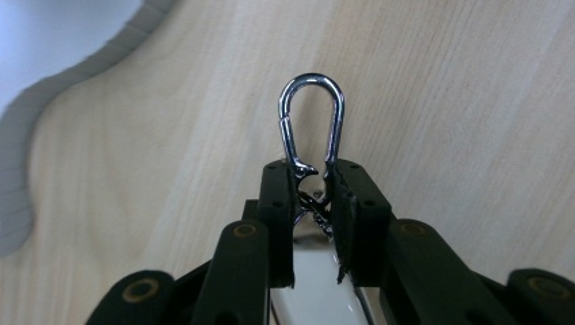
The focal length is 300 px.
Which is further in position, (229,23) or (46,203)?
(46,203)

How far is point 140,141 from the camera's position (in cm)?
13.0

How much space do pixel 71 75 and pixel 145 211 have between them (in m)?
0.07

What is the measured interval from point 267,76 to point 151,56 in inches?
1.95

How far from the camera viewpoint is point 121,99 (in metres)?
0.13

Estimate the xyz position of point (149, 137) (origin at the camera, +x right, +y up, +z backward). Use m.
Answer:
(-0.061, 0.011, -0.129)

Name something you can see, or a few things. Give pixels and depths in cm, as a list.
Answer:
- wooden table [460, 102]: 11.5 cm
- chrome carabiner clip [312, 115]: 12.1 cm

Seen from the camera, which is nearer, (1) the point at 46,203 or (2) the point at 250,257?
(2) the point at 250,257

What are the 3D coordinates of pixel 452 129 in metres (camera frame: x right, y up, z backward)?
(0.066, 0.013, -0.118)

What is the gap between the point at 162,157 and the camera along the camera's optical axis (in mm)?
131

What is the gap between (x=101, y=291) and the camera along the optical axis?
149 mm

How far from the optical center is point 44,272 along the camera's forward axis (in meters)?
0.15

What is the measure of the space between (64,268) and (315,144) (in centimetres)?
14.1

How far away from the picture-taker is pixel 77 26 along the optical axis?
108 millimetres

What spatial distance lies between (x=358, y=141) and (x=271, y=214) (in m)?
0.06

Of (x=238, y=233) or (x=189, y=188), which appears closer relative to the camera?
(x=238, y=233)

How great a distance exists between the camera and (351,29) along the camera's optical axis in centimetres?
11.3

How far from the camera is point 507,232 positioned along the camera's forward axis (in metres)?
0.12
